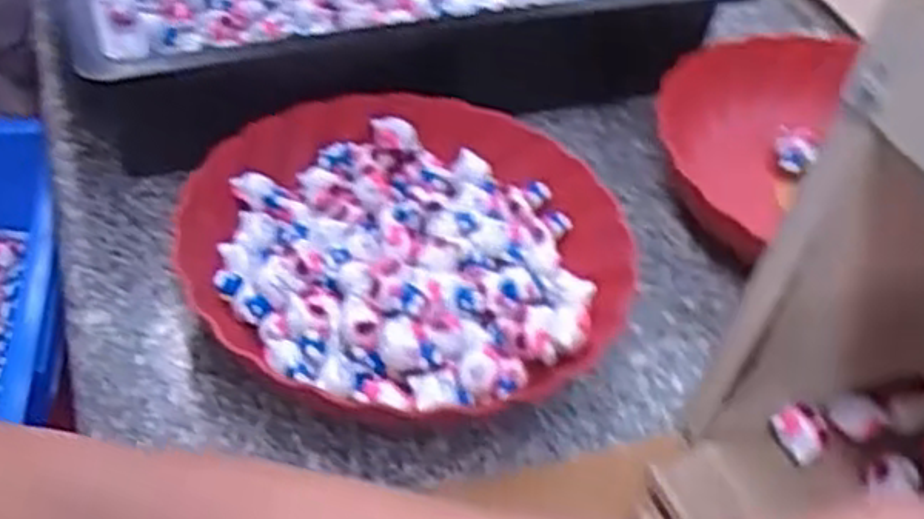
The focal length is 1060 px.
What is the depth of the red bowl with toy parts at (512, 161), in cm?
59.4
